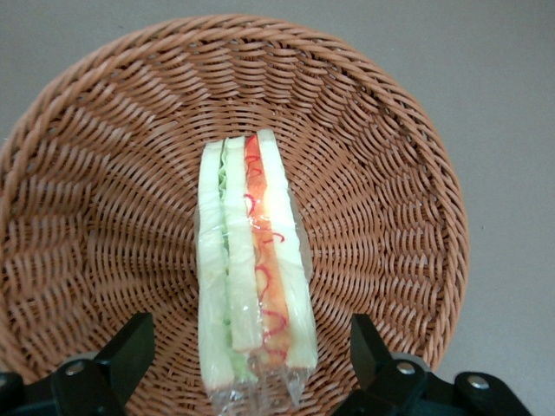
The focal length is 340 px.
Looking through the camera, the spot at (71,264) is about 226 mm away.
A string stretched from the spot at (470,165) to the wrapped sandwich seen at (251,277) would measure 226 mm.
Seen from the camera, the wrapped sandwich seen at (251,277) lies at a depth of 151 mm.
